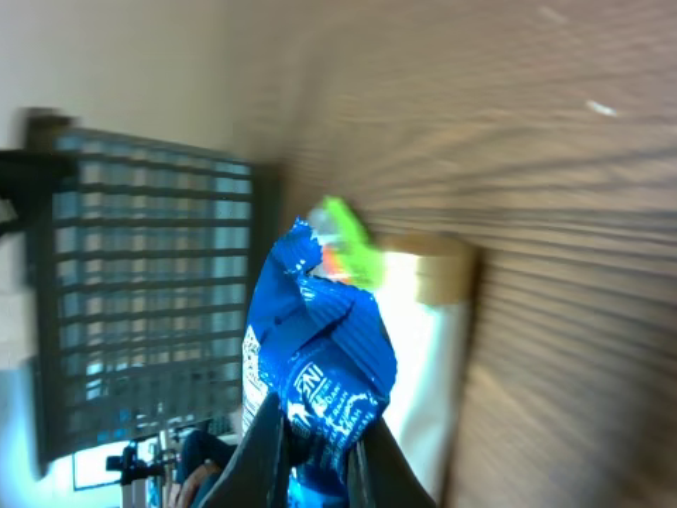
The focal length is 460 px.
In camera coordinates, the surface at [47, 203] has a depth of 44.6 cm.
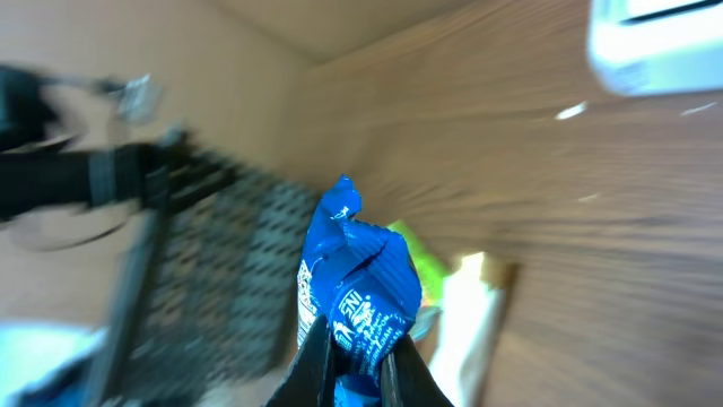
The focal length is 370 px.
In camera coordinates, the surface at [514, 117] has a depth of 38.6 cm.
